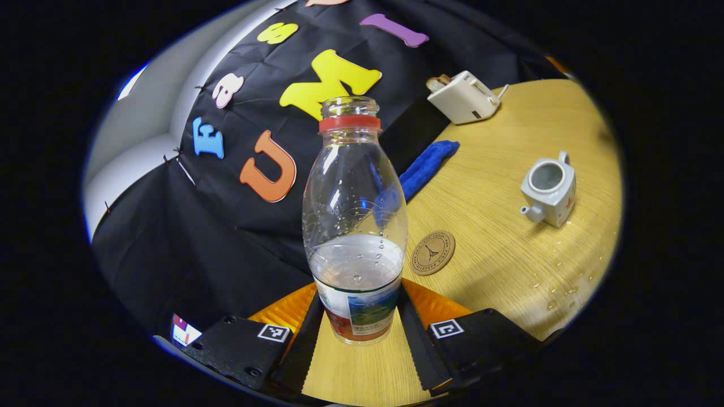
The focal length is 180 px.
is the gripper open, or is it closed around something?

it's closed around the lower part of a bottle.

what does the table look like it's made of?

it looks like light-coloured wood, or a wood-effect surface.

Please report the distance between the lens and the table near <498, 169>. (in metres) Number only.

0.261

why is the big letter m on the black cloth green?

it's not green, the m is yellow.

